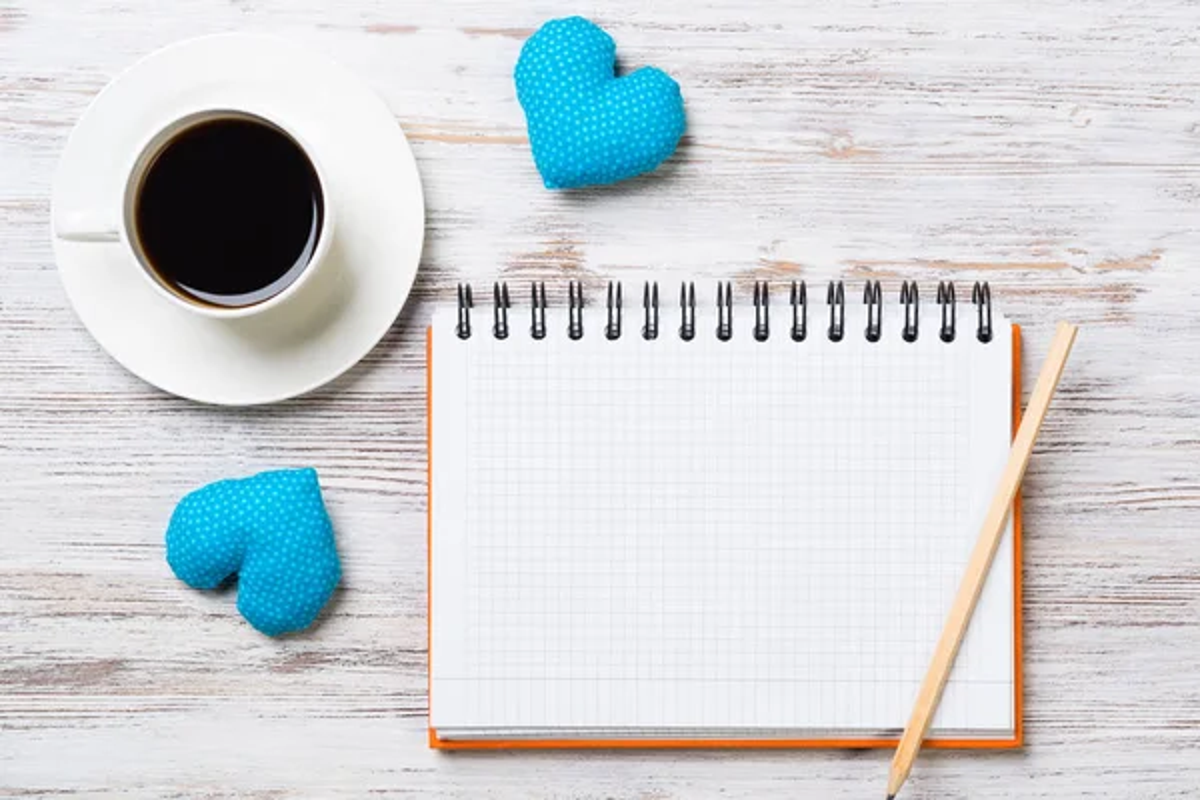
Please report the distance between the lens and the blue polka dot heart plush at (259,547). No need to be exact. 754 mm
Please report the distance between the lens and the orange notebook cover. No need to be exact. 766 mm
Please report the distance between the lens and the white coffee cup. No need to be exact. 713 mm
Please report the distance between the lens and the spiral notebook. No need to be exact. 763 mm
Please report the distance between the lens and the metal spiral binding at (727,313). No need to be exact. 761 mm
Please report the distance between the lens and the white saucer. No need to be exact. 747 mm
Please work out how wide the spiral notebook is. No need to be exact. 212 mm
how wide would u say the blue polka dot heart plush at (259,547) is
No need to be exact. 64 mm
